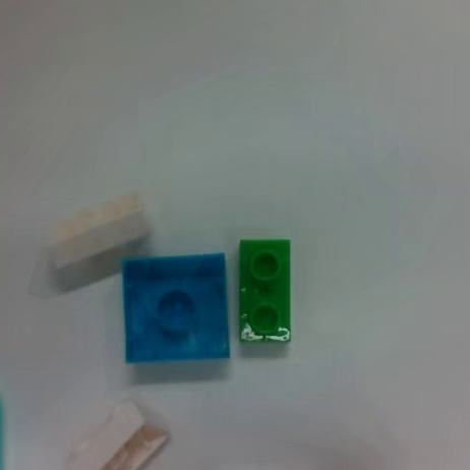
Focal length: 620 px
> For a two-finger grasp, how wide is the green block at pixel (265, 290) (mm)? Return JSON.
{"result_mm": 15}
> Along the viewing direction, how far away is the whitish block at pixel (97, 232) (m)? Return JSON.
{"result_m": 0.186}
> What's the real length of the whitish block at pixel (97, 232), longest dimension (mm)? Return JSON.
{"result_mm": 30}
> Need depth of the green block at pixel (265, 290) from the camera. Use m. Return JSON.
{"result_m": 0.187}
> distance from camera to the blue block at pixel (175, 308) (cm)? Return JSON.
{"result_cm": 19.0}
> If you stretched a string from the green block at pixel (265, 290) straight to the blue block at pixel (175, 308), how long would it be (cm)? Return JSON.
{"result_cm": 2.8}
